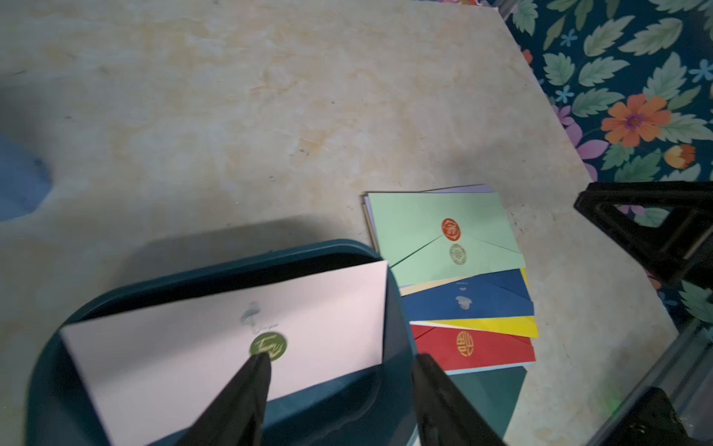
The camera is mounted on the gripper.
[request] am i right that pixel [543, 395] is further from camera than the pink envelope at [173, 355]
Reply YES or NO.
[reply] YES
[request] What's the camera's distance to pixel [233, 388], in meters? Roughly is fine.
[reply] About 0.07 m
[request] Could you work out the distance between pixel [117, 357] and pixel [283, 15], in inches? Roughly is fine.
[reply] About 17 in
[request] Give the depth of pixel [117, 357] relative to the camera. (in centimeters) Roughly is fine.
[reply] About 16 cm
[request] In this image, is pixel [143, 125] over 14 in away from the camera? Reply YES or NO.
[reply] NO
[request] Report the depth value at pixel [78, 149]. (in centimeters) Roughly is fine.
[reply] About 24 cm
